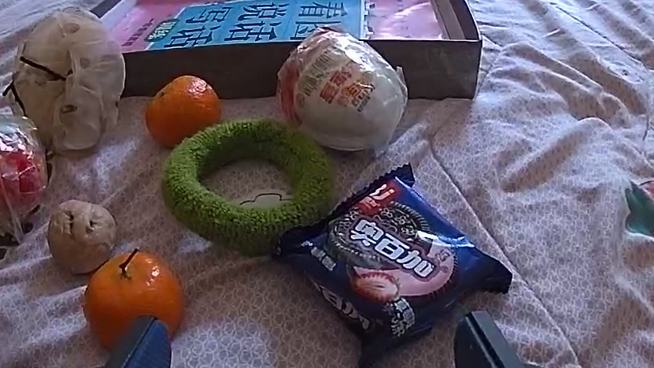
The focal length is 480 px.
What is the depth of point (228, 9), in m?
0.403
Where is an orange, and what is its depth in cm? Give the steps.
Pixel: (186, 106)
Edge pixels: (147, 127), (214, 90)
Apparent span = √((214 − 147)² + (127 − 90)²) = 77 px
Physical span ≈ 4.0 cm
Depth = focal length × physical span ÷ apparent span = 480 × 4.0 ÷ 77 = 24.9 cm
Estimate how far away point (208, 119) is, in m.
0.242
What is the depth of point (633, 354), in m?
0.146
